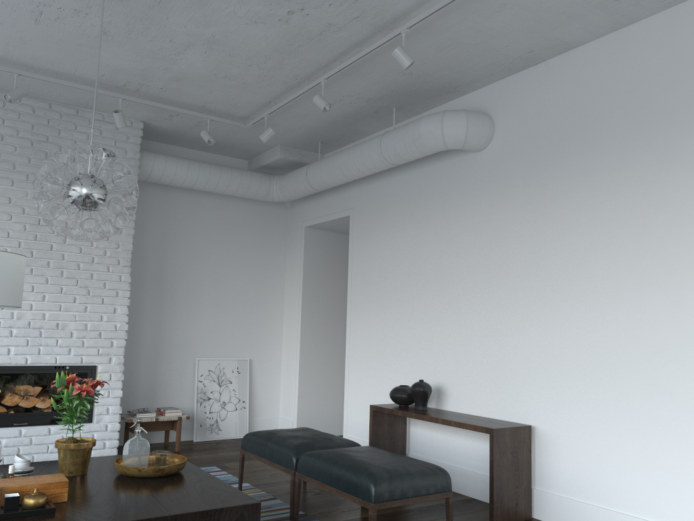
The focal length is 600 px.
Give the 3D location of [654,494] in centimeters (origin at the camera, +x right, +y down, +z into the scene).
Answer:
(176, 134, 345)

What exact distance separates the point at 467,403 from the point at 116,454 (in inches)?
128

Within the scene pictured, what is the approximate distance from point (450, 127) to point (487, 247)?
98 centimetres

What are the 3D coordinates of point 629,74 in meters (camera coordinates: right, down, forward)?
(1.80, -1.18, 3.82)

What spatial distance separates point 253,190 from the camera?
6.72m

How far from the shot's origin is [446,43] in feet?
13.7

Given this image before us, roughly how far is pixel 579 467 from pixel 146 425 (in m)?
4.05

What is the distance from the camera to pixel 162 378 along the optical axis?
642 centimetres

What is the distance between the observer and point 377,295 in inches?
228

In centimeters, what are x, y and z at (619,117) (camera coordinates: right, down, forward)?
(175, -92, 386)

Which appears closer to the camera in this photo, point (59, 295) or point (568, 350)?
point (568, 350)

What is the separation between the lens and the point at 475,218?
4821 millimetres

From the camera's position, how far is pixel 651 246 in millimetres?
3602

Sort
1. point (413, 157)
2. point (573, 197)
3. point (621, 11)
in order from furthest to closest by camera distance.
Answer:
point (413, 157), point (573, 197), point (621, 11)

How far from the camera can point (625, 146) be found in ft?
12.5

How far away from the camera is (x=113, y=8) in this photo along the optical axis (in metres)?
3.85

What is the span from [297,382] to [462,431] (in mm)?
2627

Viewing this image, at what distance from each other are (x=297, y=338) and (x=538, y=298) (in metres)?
3.44

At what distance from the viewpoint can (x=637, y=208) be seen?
3696 mm

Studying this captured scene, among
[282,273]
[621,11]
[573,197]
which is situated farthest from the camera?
[282,273]

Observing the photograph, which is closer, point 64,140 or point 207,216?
point 64,140

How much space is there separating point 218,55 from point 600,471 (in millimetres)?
3871

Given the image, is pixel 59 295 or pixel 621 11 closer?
pixel 621 11
